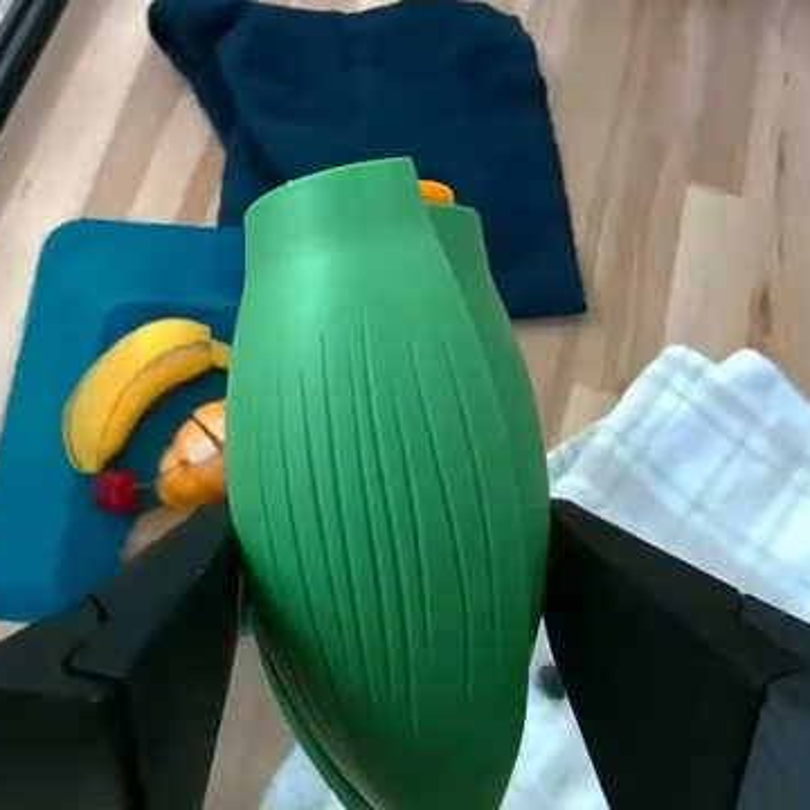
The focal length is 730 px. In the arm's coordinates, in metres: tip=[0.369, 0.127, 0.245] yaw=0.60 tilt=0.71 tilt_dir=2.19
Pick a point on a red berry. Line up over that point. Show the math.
Red berry: pixel (118, 493)
Spot straight below the gripper: (402, 538)
Error right in the image ~ -0.121 m
Error up in the image ~ 0.067 m
Image right, in the arm's axes = (cos(yaw), sin(yaw)) = (cos(0.60), sin(0.60)) = (0.825, 0.565)
Image up, in the arm's axes = (-sin(yaw), cos(yaw)) = (-0.565, 0.825)
Move = error right * image right + error up * image up = -0.121 * (0.825, 0.565) + 0.067 * (-0.565, 0.825) = (-0.138, -0.013) m
Target = tip + move = (0.369, 0.127) + (-0.138, -0.013) = (0.231, 0.114) m
Distance to move = sqrt((-0.138)**2 + (-0.013)**2) = 0.139 m
Lined up to begin with (within 0.02 m)? 0.139 >= 0.02, so no
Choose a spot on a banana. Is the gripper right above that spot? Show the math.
Banana: pixel (167, 352)
Spot straight below the gripper: (402, 538)
Error right in the image ~ -0.098 m
Error up in the image ~ 0.136 m
Image right, in the arm's axes = (cos(yaw), sin(yaw)) = (cos(0.60), sin(0.60)) = (0.825, 0.565)
Image up, in the arm's axes = (-sin(yaw), cos(yaw)) = (-0.565, 0.825)
Move = error right * image right + error up * image up = -0.098 * (0.825, 0.565) + 0.136 * (-0.565, 0.825) = (-0.158, 0.057) m
Target = tip + move = (0.369, 0.127) + (-0.158, 0.057) = (0.211, 0.184) m
Distance to move = sqrt((-0.158)**2 + 0.057**2) = 0.168 m
Lined up (within 0.02 m)? 0.168 >= 0.02, so no
